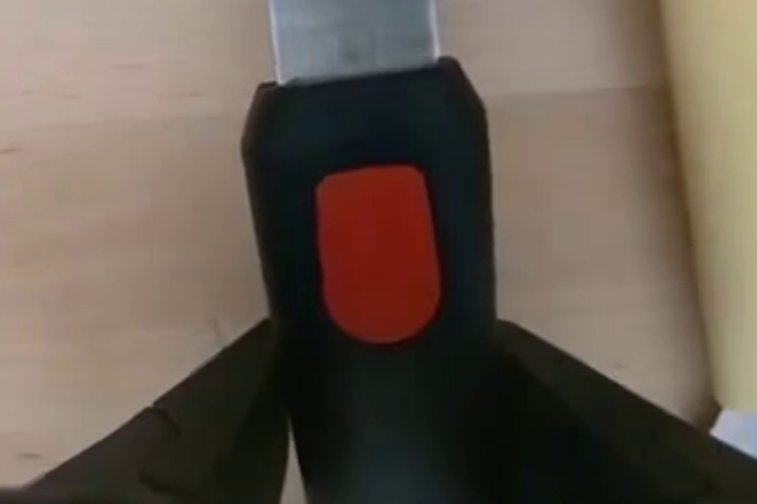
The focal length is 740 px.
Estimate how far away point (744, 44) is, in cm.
9.1
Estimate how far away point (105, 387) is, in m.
0.110
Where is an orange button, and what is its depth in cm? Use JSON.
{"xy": [371, 200], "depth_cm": 7.7}
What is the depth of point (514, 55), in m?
0.099
